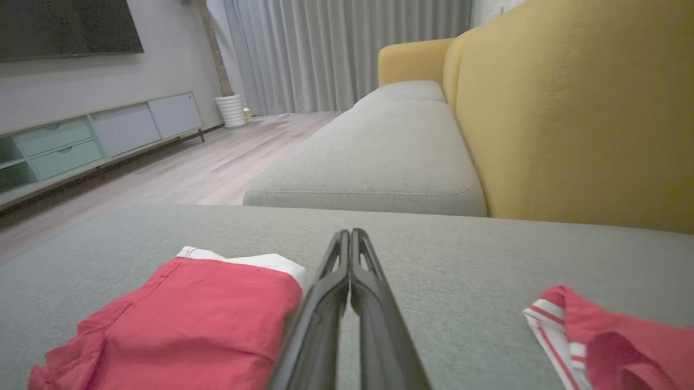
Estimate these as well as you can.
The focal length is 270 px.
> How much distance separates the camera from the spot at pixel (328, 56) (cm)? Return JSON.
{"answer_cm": 338.2}
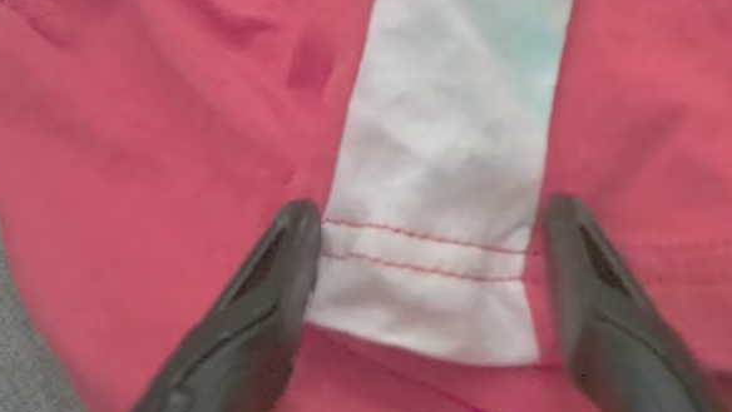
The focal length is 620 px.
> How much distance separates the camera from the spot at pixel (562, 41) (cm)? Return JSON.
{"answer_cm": 10.4}
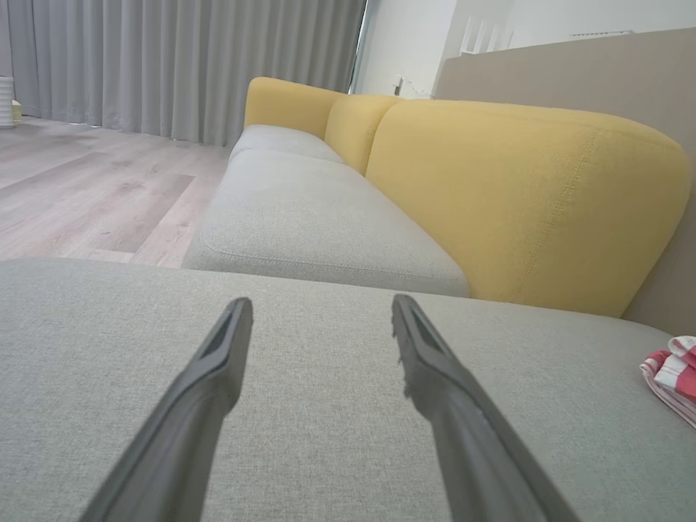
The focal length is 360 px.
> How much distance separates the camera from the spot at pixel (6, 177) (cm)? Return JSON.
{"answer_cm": 155.6}
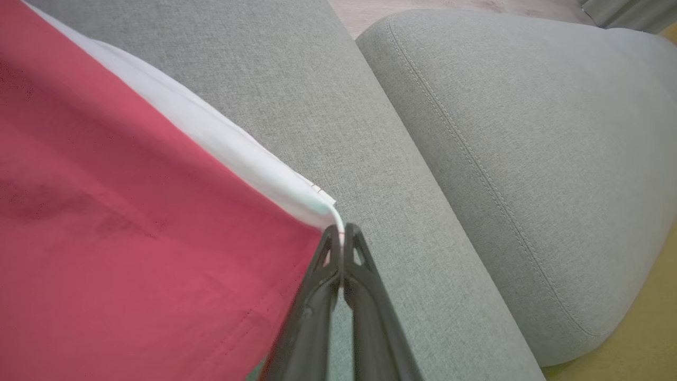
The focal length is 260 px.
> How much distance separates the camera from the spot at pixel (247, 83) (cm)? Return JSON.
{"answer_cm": 18.2}
